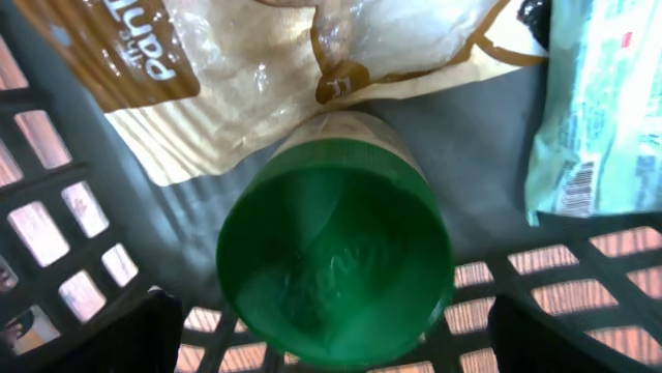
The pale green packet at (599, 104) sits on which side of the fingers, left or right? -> Right
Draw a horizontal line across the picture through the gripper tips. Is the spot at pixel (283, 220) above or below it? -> Above
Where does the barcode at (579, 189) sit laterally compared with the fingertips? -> 10.6 cm to the right
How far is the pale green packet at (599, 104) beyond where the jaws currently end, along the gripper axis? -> 5.7 cm
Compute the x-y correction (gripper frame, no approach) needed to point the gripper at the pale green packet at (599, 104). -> 10.2 cm to the right, then 4.5 cm up
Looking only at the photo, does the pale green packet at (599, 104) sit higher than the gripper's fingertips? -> Yes
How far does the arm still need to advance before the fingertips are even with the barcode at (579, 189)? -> 5.7 cm
